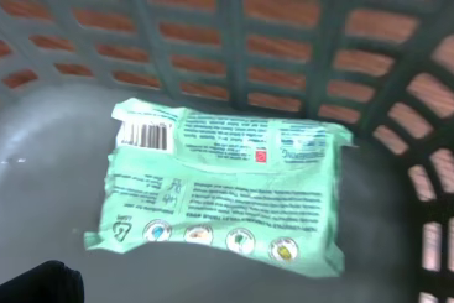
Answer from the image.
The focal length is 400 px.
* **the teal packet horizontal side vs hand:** left
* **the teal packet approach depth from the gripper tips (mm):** 93
